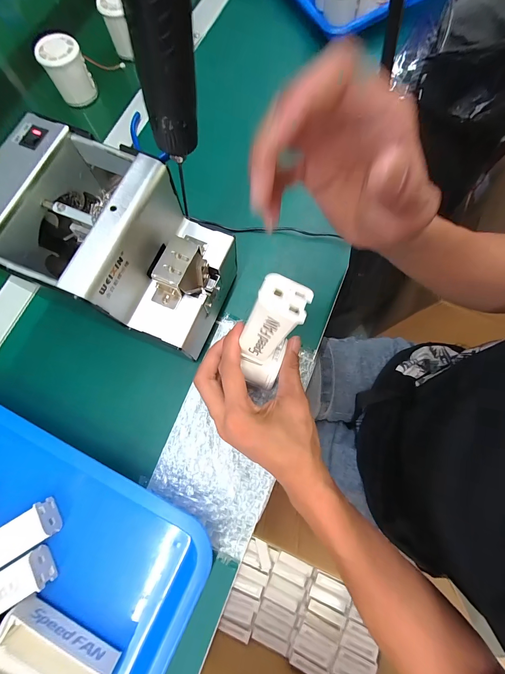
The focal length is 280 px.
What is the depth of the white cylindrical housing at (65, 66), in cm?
40.1
